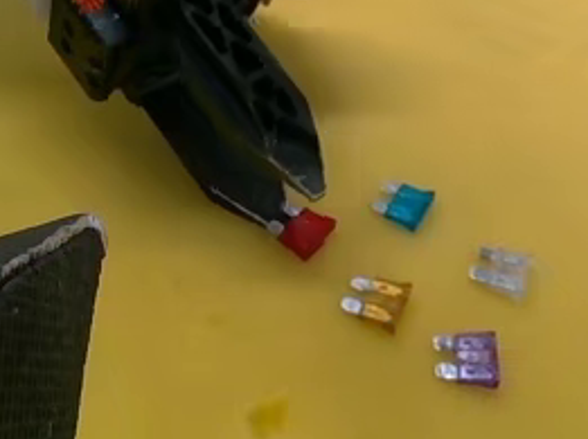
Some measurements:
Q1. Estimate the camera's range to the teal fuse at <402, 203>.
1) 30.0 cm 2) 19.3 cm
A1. 1

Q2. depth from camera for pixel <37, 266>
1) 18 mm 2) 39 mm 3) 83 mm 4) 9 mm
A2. 3

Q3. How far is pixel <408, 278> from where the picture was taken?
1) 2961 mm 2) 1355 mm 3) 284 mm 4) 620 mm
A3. 3

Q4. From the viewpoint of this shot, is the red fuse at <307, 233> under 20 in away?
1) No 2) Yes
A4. 2

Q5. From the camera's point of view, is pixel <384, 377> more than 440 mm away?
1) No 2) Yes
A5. 1

